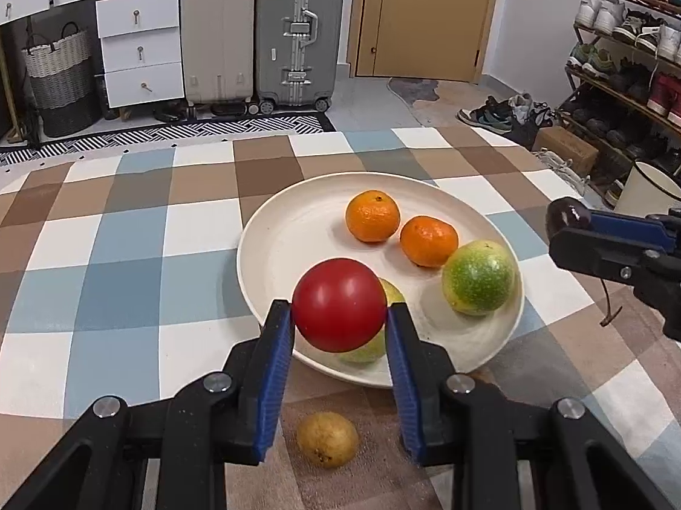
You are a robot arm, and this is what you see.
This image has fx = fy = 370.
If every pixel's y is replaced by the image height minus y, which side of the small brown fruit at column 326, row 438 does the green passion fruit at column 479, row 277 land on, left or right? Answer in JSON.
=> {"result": "right"}
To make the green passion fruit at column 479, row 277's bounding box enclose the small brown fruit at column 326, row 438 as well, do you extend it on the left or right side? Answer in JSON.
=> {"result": "left"}
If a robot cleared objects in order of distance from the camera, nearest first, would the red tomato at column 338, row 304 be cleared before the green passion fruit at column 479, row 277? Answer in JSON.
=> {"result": "yes"}
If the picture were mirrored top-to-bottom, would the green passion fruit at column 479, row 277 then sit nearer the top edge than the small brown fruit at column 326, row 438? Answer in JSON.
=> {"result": "no"}
